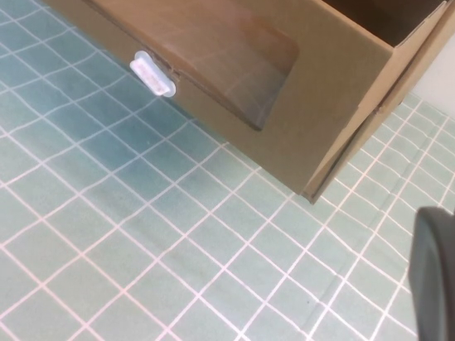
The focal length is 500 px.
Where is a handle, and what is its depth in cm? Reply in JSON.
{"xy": [152, 77], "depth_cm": 34.9}
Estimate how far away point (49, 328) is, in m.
0.370
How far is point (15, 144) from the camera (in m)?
0.471
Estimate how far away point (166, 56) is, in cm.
35.7
